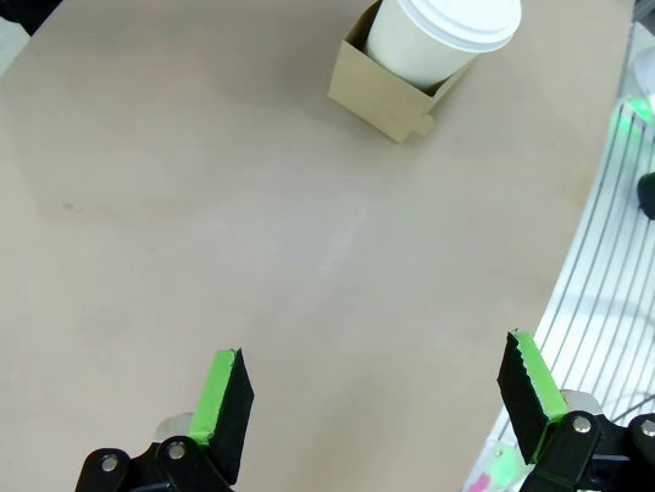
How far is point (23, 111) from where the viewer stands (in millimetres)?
358

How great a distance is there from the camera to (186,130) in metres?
0.377

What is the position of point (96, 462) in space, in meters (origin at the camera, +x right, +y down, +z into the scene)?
(-0.056, 0.052, 0.088)

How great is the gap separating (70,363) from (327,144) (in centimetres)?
30.3

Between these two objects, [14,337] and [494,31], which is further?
[14,337]

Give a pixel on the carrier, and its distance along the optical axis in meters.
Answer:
(382, 95), 0.340 meters

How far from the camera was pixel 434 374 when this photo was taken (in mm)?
372

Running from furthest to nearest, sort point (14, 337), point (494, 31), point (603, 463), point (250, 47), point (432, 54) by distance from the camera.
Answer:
1. point (250, 47)
2. point (14, 337)
3. point (432, 54)
4. point (494, 31)
5. point (603, 463)

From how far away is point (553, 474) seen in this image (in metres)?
0.072

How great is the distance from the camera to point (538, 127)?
1.391 ft

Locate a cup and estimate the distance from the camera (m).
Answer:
(449, 17), 0.228 m

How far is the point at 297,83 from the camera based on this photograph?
39.6cm

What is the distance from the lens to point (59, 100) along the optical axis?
365 millimetres

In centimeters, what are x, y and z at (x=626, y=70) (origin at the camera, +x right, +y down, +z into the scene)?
(53.8, -32.0, 62.7)

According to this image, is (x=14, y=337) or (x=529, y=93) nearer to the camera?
(x=14, y=337)

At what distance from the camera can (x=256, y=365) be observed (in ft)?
1.165

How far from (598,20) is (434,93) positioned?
37.8cm

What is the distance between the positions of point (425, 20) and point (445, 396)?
0.305 m

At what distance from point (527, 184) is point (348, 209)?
187 millimetres
